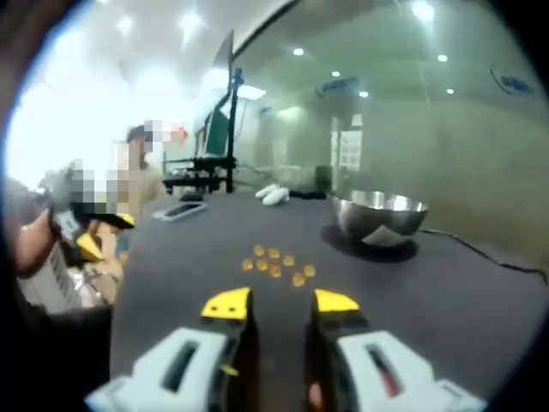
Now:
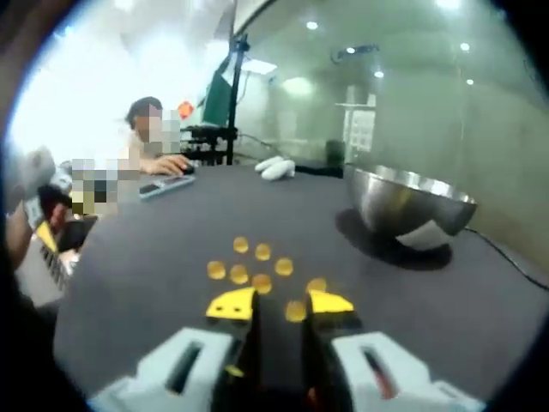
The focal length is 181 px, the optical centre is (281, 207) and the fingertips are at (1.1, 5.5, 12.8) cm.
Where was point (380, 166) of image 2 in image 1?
[354, 191]
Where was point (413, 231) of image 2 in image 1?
[371, 234]
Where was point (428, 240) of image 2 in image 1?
[386, 239]
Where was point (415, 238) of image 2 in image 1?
[374, 238]
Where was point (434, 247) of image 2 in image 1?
[396, 244]
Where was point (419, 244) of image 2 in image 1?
[380, 242]
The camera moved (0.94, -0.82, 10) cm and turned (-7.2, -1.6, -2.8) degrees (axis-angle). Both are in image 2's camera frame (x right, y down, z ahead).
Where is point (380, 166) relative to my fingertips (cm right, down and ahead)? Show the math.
Same point in image 1: (354, 191)
Lens distortion: too large to triangulate
Estimated depth ≈ 27.6 cm
Right of the camera ≈ 17.3 cm
Down from the camera ≈ -7.1 cm
Offset = (right, down, depth) − fingertips = (17.3, -7.1, 27.6) − (1.1, 5.5, 12.8) = (16.2, -12.6, 14.8) cm
Would closing now pinch that exact spot? no
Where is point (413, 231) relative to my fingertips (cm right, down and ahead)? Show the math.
Same point in image 1: (371, 234)
Lens distortion: too large to triangulate
Estimated depth ≈ 14.2 cm
Right of the camera ≈ 13.0 cm
Down from the camera ≈ 2.3 cm
Offset = (right, down, depth) − fingertips = (13.0, 2.3, 14.2) − (1.1, 5.5, 12.8) = (11.9, -3.2, 1.4) cm
Would closing now pinch that exact spot? no
